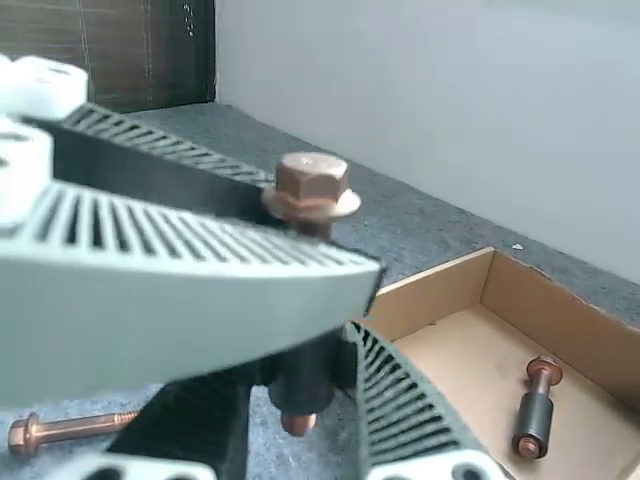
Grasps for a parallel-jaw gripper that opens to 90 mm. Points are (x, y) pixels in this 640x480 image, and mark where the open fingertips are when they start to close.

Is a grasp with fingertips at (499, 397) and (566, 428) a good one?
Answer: Yes

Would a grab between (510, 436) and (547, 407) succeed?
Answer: No

